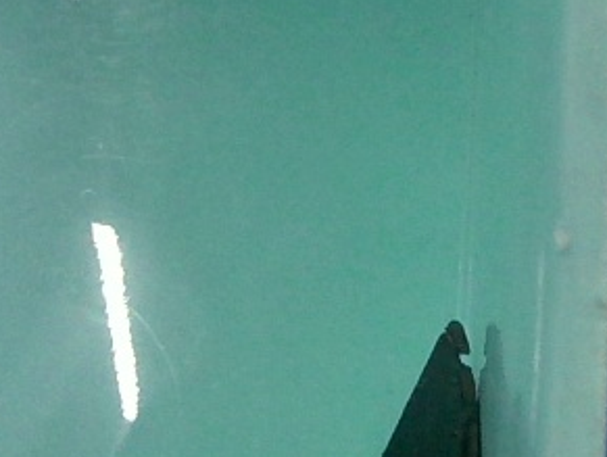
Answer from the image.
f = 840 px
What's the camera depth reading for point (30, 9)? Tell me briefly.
Its depth is about 16.9 centimetres.

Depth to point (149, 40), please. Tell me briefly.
That's 16.1 centimetres.

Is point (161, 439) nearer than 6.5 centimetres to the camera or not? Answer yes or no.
no

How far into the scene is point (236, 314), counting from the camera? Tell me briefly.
The camera is 15.6 centimetres from point (236, 314).

